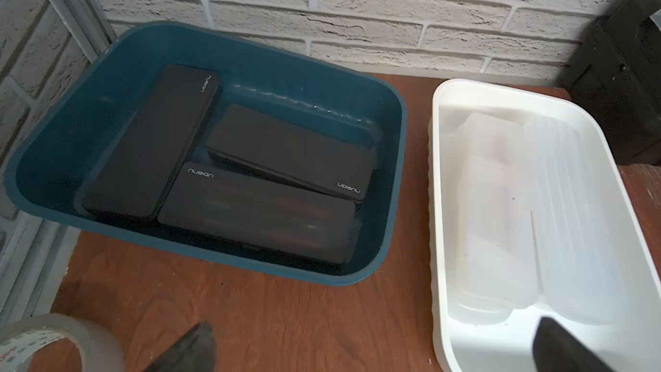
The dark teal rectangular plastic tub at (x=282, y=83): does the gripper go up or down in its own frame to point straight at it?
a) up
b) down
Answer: b
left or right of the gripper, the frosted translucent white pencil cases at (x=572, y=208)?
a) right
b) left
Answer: a
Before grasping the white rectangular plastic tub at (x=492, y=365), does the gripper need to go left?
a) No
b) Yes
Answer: a
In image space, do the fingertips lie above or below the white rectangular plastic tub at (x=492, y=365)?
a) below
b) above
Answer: b
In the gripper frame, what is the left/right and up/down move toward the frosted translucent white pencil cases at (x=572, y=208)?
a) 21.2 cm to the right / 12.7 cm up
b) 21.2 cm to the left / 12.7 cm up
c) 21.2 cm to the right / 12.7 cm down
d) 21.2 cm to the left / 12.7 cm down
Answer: c
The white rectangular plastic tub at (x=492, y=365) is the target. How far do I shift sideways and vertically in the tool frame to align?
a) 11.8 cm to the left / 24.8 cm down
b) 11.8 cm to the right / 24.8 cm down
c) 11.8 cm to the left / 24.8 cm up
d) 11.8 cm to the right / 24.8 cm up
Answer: b
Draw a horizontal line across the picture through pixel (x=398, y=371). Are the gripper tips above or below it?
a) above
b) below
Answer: a
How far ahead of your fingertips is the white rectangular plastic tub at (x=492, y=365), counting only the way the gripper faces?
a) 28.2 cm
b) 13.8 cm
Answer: b
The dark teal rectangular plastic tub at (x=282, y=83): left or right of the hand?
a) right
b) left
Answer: b
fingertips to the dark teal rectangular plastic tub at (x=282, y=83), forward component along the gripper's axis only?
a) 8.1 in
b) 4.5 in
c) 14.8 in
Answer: c
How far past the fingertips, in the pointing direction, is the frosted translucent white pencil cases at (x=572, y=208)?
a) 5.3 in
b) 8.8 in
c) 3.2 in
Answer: b
